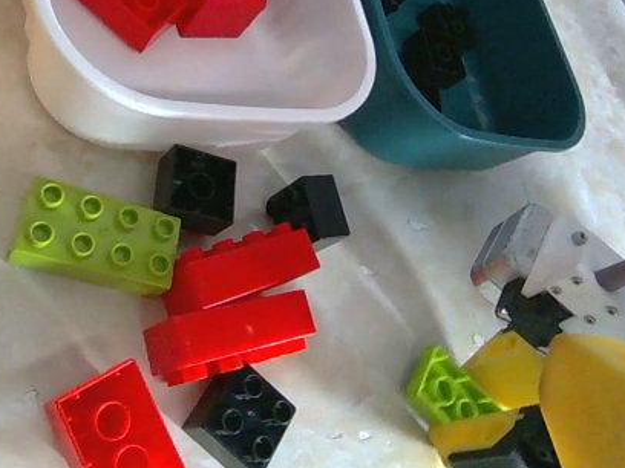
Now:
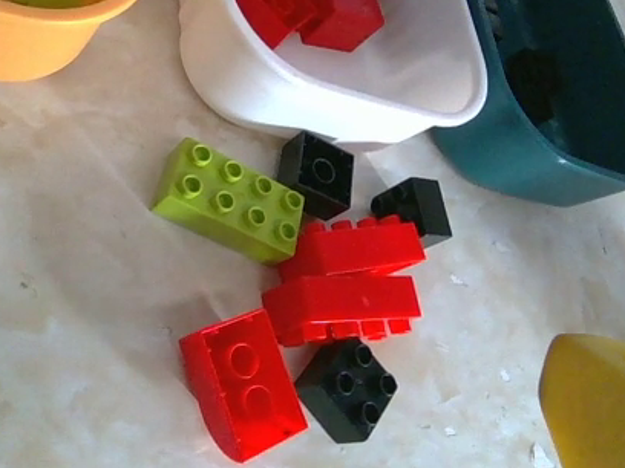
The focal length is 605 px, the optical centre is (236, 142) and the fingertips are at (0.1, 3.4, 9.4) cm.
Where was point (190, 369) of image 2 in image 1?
[58, 436]
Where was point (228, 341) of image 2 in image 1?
[94, 403]
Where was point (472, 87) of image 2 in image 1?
[359, 73]
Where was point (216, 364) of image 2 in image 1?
[79, 434]
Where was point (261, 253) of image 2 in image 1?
[136, 288]
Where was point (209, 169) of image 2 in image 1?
[62, 209]
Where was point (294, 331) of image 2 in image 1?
[174, 373]
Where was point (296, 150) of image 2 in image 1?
[168, 168]
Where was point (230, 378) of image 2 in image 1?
[98, 443]
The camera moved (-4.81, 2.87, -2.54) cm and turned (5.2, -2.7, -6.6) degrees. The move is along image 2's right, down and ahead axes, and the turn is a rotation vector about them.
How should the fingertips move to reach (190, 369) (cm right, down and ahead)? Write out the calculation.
Same point in image 1: (58, 436)
Lens distortion: small
Corrected for the turn = (58, 436) rotated by (-5.2, 2.7, 6.6) degrees = (44, 480)
Disparity in x = 44 - 190 = -146 px
Pixels from centre = 44 - 236 = -192 px
Depth = (focal length · move right - pixels from centre · move ahead) / disparity = (605 · (-4.81) - (-192) · (-2.54)) / (-146) = (-2910.05 - 487.68) / (-146) = -3397.73 / (-146) = 23.3 cm
Right of the camera = (x - centre x) · depth / focal length = (190 - 236) · 23.3 / 605 = -1.8 cm
Down from the camera = (y - centre y) · depth / focal length = (369 - 142) · 23.3 / 605 = 8.7 cm
From the fingertips = (right, down, depth) - fingertips = (-1.8, 8.7, 23.3) - (0.1, 3.4, 9.4) = (-1.9, 5.3, 13.9) cm
Between the fingers? no
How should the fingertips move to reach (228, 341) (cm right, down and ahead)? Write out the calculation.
Same point in image 1: (94, 403)
Lens distortion: small
Corrected for the turn = (94, 403) rotated by (-5.2, 2.7, 6.6) degrees = (85, 450)
Disparity in x = 85 - 228 = -143 px
Pixels from centre = 85 - 236 = -151 px
Depth = (focal length · move right - pixels from centre · move ahead) / disparity = (605 · (-4.81) - (-151) · (-2.54)) / (-143) = (-2910.05 - 383.54) / (-143) = -3293.59 / (-143) = 23.0 cm
Right of the camera = (x - centre x) · depth / focal length = (228 - 236) · 23.0 / 605 = -0.3 cm
Down from the camera = (y - centre y) · depth / focal length = (341 - 142) · 23.0 / 605 = 7.6 cm
From the fingertips = (right, down, depth) - fingertips = (-0.3, 7.6, 23.0) - (0.1, 3.4, 9.4) = (-0.4, 4.2, 13.6) cm
Between the fingers? no
